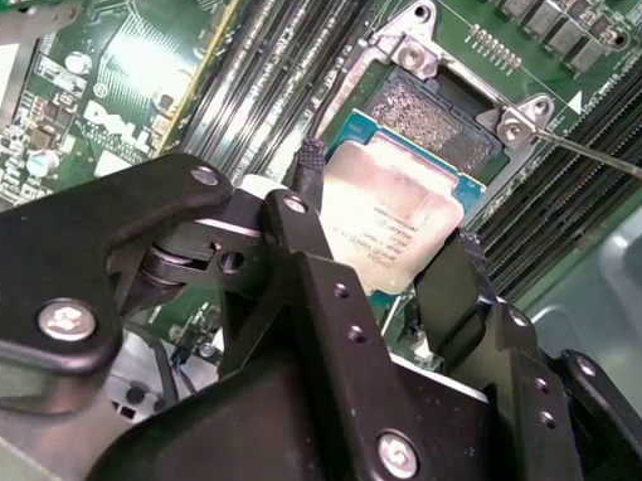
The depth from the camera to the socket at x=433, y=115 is 7.2 in.
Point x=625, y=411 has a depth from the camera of 3.9 in.
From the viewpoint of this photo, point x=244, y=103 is 7.3 in away.
